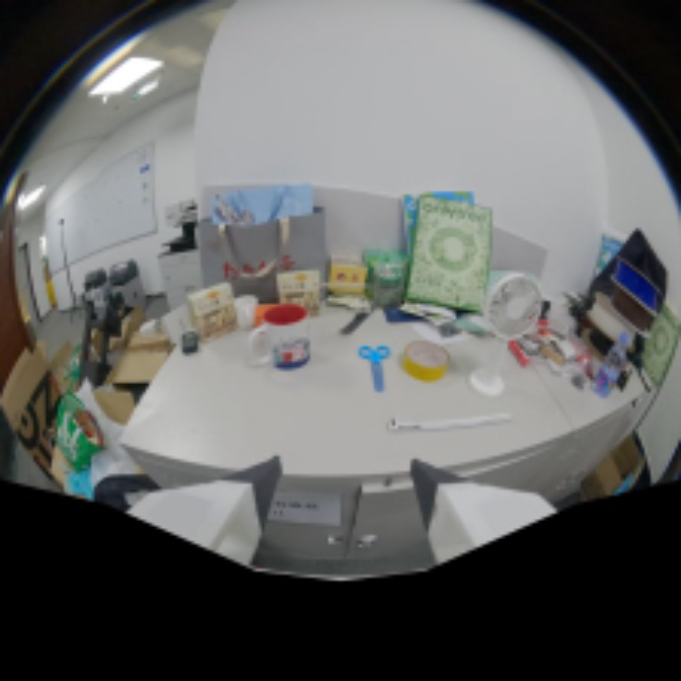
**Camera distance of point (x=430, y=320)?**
0.637 m

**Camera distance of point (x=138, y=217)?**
2.151 m

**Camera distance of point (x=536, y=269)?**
0.755 m

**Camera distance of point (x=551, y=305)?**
0.584 m

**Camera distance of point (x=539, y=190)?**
0.592 m

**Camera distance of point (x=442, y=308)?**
0.635 m

